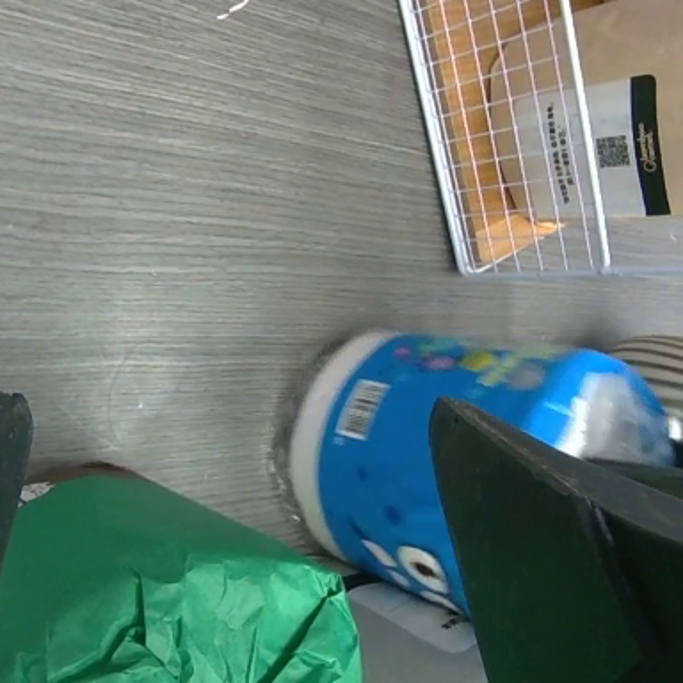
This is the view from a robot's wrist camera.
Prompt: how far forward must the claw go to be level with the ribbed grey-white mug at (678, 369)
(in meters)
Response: Around 0.147 meters

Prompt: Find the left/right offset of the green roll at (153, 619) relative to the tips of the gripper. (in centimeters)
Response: 1.7 centimeters to the left

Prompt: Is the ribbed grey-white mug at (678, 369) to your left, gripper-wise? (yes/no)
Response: No

